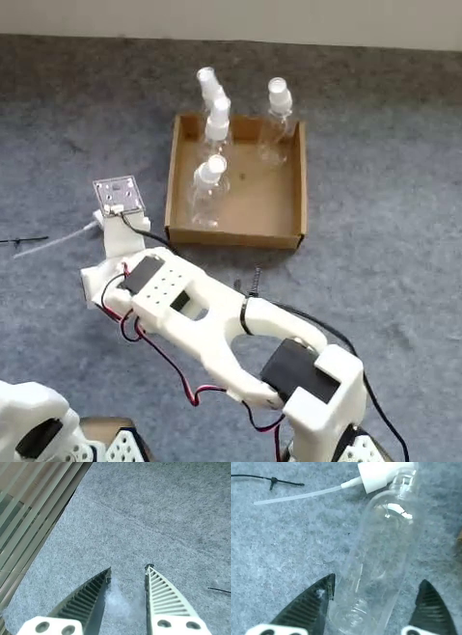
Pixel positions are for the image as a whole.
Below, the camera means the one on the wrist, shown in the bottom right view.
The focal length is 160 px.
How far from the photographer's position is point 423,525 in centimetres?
12.3

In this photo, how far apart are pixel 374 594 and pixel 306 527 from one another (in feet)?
0.28

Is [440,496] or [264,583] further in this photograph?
[264,583]

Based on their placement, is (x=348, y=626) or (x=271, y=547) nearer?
(x=348, y=626)

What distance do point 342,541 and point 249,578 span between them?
112 mm

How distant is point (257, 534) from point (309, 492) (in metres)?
0.07

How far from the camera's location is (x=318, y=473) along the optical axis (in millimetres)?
150

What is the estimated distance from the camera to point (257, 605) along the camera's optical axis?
169 mm

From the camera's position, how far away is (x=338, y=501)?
5.65 inches

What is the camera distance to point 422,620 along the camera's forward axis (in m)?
0.08

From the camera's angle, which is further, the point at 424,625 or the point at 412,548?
the point at 412,548

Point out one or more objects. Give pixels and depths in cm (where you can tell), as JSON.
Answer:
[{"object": "clear bottle", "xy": [386, 544]}, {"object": "black cable tie", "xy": [274, 479]}, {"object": "gray table", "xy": [284, 541], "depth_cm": 16.0}]

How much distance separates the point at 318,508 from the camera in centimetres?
14.9

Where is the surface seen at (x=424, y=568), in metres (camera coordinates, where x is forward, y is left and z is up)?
(0.123, -0.056, -0.015)

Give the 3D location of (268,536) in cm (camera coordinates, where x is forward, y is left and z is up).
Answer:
(16.6, 8.4, 1.3)

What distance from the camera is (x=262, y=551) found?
0.17 m

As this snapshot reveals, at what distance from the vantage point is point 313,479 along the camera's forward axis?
0.15 meters

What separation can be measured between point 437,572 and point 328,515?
100 millimetres
